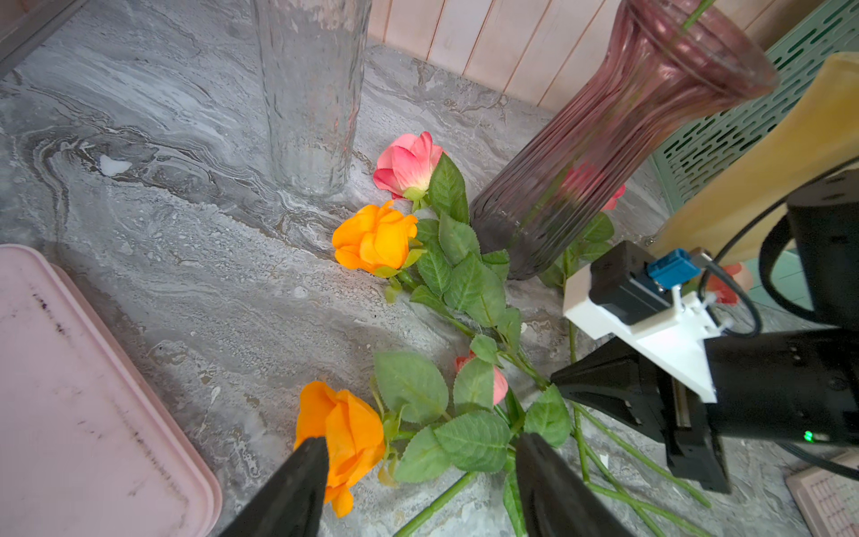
In the tool frame, the pink rose at x=407, y=163 is offset from the fingertips by 1.4 cm to the left, 4.7 cm up and 23.7 cm forward.
Along where the gripper points, the separation between its tips and the green flower stem at x=434, y=508 is 5.2 cm.
In the gripper's frame, the green flower stem at x=434, y=508 sits relative to its pointing line, up or down, at 13.5 cm down.
The lateral offset of the green flower stem at x=434, y=508 from the gripper fingertips is 0.8 cm to the right.
